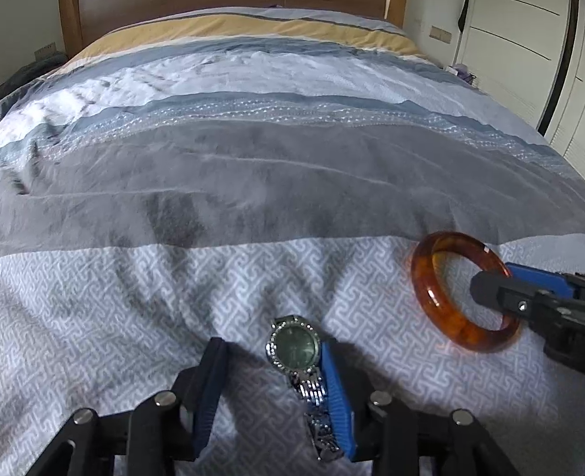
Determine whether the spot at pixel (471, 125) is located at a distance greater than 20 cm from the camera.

yes

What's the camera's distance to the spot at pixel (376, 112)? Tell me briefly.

That's 28.9 cm.

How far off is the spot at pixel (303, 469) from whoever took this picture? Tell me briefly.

It's roughly 7.0 cm from the lens.

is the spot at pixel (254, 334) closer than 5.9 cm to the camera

no

